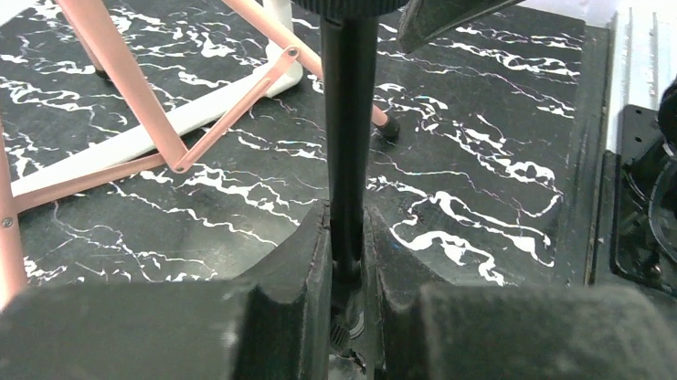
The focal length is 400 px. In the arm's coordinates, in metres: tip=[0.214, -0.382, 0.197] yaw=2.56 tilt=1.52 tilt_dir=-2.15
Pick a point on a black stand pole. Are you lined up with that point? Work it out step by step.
Black stand pole: at (348, 35)
Where the gripper would land if it went straight down: (349, 332)
Error right in the picture ≈ 0.001 m
Error up in the picture ≈ -0.016 m (measured parallel to the ground, though from here the point appears above the landing spot)
Picture right, in the arm's axes = (cos(yaw), sin(yaw)) = (cos(2.56), sin(2.56)) = (-0.836, 0.549)
Picture up, in the arm's axes = (-sin(yaw), cos(yaw)) = (-0.549, -0.836)
Move = error right · picture right + error up · picture up = 0.001 · (-0.836, 0.549) + (-0.016) · (-0.549, -0.836) = (0.008, 0.014) m
New position = tip + move = (0.214, -0.382) + (0.008, 0.014) = (0.222, -0.368) m
Distance to move = √(0.008² + 0.014²) = 0.016 m
Lined up (within 0.02 m)? 0.016 < 0.02, so yes
